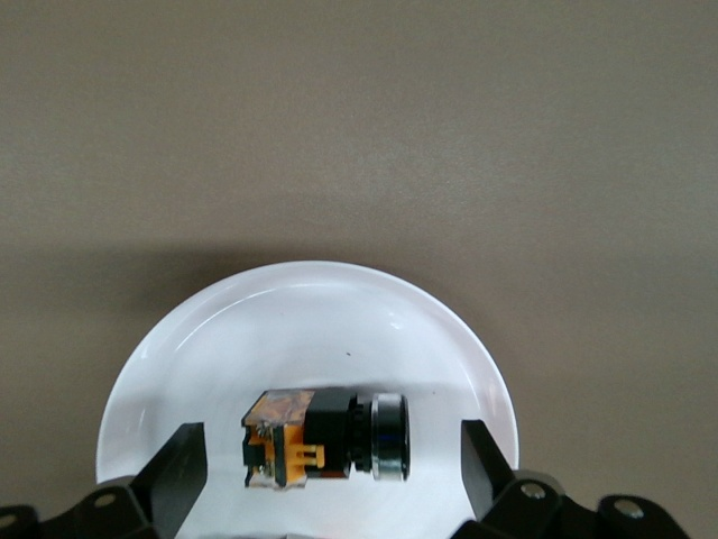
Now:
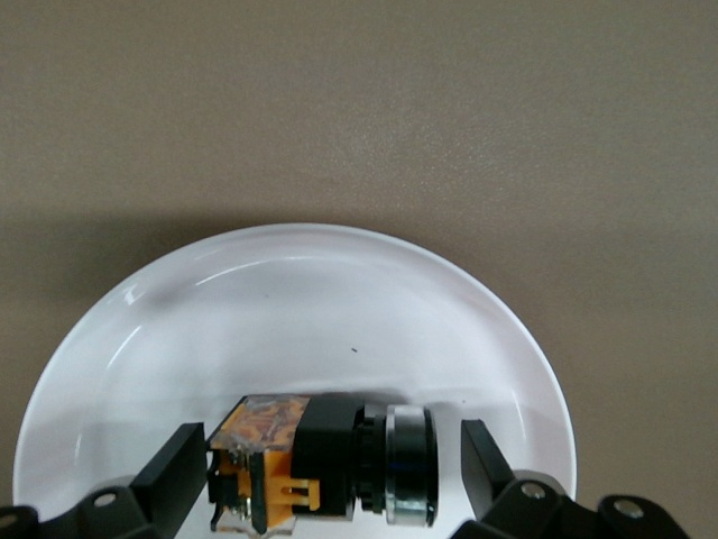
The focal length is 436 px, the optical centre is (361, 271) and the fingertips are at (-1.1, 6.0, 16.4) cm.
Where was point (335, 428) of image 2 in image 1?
[334, 410]
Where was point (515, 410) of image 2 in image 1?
[473, 398]
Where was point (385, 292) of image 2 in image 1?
[372, 310]
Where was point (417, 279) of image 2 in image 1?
[396, 300]
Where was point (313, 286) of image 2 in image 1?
[317, 307]
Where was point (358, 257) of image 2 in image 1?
[350, 285]
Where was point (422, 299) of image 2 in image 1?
[399, 315]
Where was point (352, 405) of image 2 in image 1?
[347, 395]
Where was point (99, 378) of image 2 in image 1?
[158, 378]
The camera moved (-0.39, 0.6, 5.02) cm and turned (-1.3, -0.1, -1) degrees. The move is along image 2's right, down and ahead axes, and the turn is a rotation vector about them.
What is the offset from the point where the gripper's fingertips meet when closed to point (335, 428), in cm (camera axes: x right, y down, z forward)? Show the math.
Match in image 1: (334, 410)
Lens distortion: small
Corrected for the turn = (334, 410) rotated by (1.3, 0.1, 1) degrees = (333, 399)
Disparity in y = 399 - 428 = -29 px
Pixels from centre = 399 - 271 = 128 px
Depth = (focal length × move down - pixels from centre × move ahead) / disparity = (436 × 0.6 - 128 × 5.02) / (-29) = (261.6 - 642.56) / (-29) = -380.96 / (-29) = 13.1 cm
Right of the camera = (x - centre x) × depth / focal length = (335 - 361) × 13.1 / 436 = -0.8 cm
Down from the camera = (y - centre y) × depth / focal length = (428 - 271) × 13.1 / 436 = 4.7 cm
From the fingertips = (right, down, depth) - fingertips = (-0.8, 4.7, 13.1) - (-1.1, 6.0, 16.4) = (0.3, -1.3, -3.3) cm
Between the fingers? maybe
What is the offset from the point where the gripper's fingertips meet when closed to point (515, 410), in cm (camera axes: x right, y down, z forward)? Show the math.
Match in image 1: (473, 398)
Lens distortion: small
Corrected for the turn = (473, 398) rotated by (1.3, 0.1, 1) degrees = (471, 389)
Disparity in x = 471 - 515 = -44 px
Pixels from centre = 471 - 361 = 110 px
Depth = (focal length × move right - pixels from centre × move ahead) / disparity = (436 × (-0.39) - 110 × 5.02) / (-44) = (-170.04 - 552.2) / (-44) = -722.24 / (-44) = 16.4 cm
Right of the camera = (x - centre x) × depth / focal length = (515 - 361) × 16.4 / 436 = 5.8 cm
Down from the camera = (y - centre y) × depth / focal length = (410 - 271) × 16.4 / 436 = 5.2 cm
From the fingertips = (right, down, depth) - fingertips = (5.8, 5.2, 16.4) - (-1.1, 6.0, 16.4) = (6.9, -0.8, 0.0) cm
Between the fingers? no
